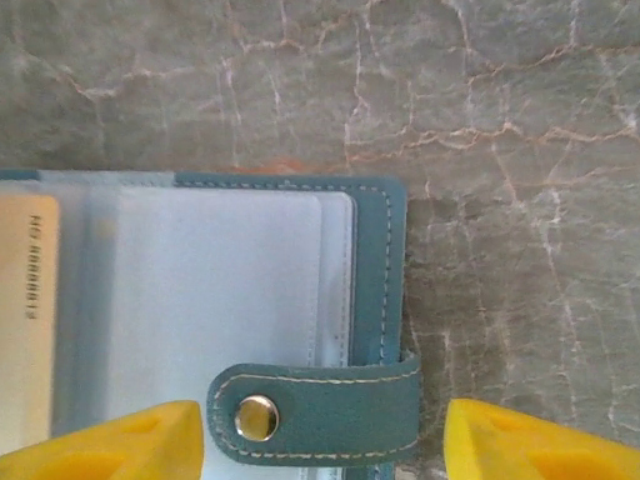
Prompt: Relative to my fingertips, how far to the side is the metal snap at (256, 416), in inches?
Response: Close to 0.6 inches to the left.

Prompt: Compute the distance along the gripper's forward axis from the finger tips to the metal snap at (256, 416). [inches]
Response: About 0.3 inches.

